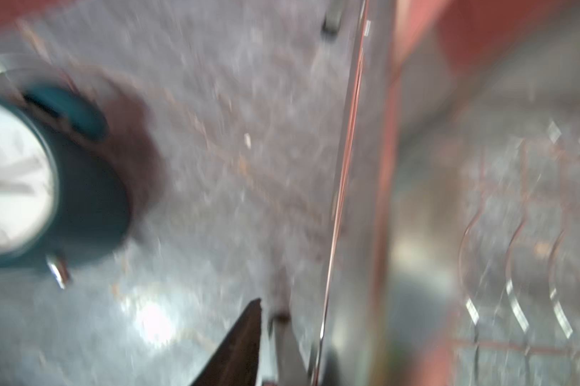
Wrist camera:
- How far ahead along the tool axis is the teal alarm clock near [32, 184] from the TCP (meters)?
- ~0.027 m.
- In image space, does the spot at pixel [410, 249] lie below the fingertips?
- No.
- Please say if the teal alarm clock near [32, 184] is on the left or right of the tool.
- Left.
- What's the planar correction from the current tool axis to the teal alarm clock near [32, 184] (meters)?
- Left by 0.116 m and up by 0.040 m.
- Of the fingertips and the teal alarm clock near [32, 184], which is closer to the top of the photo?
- The teal alarm clock near [32, 184].
